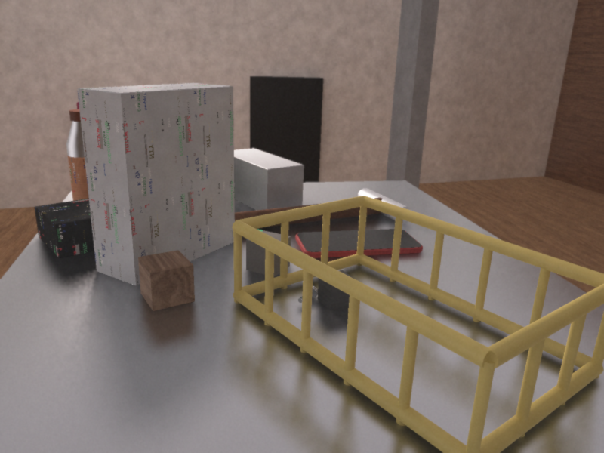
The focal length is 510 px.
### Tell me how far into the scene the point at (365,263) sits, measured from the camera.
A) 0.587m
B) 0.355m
A)

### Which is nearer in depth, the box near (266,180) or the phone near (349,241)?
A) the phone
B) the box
A)

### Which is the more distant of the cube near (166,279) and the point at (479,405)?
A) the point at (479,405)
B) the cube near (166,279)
B)

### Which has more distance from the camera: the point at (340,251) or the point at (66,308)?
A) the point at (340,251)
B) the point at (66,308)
A)

